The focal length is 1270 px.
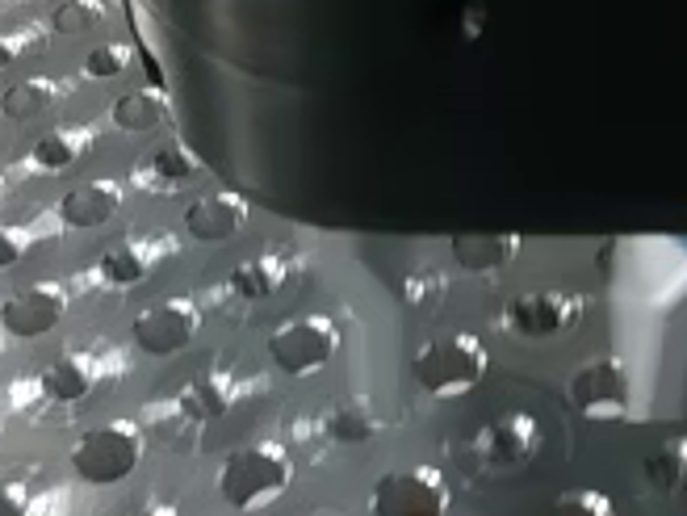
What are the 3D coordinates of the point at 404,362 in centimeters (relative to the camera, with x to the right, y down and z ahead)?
(0.8, 1.3, 16.0)

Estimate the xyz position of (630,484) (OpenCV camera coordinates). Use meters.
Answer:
(0.033, 0.026, 0.146)

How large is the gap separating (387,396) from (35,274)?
0.059m

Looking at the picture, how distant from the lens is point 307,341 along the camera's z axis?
0.170 meters

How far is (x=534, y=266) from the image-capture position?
0.170 metres

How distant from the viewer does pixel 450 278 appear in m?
0.171

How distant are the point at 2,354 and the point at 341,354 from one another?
0.156 feet

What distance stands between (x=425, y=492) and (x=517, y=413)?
0.59 inches

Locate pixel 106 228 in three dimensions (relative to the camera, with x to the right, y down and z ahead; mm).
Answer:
(-34, -4, 189)

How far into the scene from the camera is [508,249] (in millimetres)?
172

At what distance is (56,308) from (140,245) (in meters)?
0.015

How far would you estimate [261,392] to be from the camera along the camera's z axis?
165 mm

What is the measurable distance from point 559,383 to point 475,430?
0.040 feet

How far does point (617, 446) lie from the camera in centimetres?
14.9

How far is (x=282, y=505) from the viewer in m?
0.153

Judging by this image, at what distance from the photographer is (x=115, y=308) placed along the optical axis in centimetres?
17.9

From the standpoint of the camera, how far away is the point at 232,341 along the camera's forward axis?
6.74 inches

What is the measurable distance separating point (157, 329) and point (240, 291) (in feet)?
0.041
